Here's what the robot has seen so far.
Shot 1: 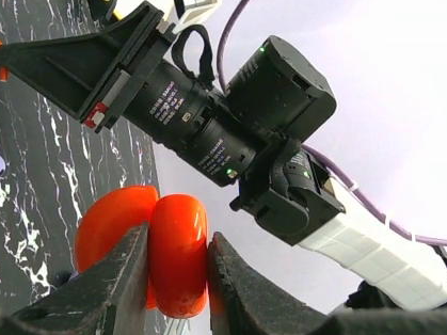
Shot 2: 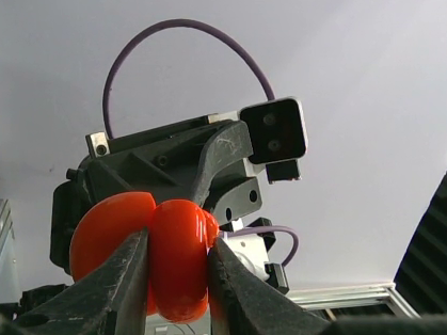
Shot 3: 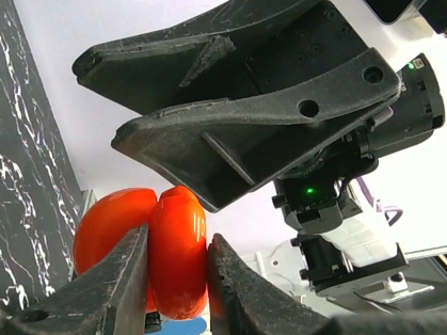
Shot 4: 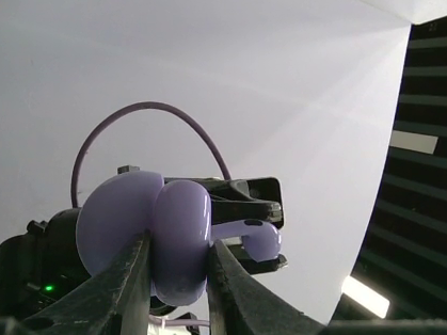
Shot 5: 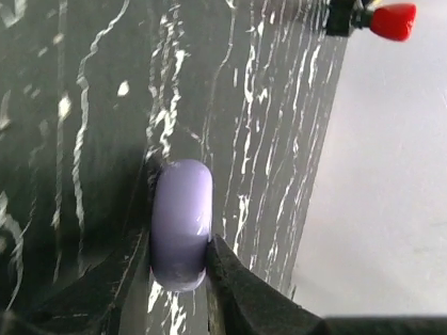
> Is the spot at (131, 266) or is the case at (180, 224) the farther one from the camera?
the case at (180, 224)
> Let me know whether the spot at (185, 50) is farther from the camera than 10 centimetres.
yes
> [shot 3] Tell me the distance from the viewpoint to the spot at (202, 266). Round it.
14 centimetres
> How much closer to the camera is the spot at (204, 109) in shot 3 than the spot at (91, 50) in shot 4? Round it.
56 centimetres
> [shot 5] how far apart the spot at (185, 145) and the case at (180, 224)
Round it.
6 centimetres
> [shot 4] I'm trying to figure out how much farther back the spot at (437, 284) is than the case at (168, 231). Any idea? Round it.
191 centimetres
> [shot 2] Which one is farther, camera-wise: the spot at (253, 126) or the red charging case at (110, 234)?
the spot at (253, 126)
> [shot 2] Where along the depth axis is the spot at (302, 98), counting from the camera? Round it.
80 centimetres
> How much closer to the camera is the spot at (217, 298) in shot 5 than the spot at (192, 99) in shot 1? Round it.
22 centimetres
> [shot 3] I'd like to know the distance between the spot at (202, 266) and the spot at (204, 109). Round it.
6 centimetres
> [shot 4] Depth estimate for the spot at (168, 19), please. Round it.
76 centimetres
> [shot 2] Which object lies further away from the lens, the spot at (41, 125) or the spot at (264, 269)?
the spot at (41, 125)
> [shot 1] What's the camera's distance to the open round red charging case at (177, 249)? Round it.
13 centimetres
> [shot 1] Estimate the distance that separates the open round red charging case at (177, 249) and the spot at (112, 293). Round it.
5 centimetres
